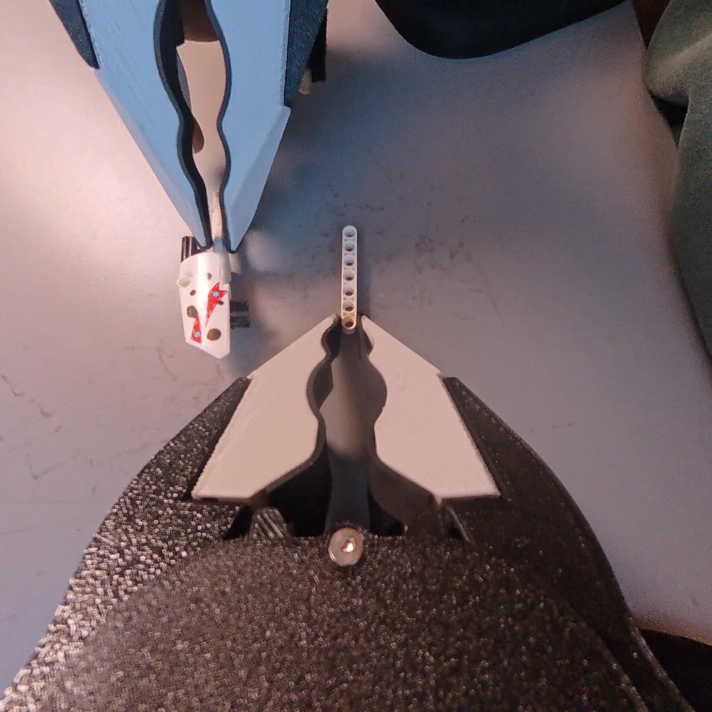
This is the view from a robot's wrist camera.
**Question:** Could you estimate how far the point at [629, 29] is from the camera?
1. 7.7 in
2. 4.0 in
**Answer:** 1

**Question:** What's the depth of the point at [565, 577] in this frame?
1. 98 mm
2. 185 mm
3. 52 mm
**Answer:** 3

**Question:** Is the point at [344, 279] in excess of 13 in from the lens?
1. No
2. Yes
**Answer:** 1

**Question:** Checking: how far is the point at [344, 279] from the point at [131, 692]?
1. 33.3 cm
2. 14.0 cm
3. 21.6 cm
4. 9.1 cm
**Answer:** 2

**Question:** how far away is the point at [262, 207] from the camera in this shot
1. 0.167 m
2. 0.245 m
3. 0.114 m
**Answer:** 1

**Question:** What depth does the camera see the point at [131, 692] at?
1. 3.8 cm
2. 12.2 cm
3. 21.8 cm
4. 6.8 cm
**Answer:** 1

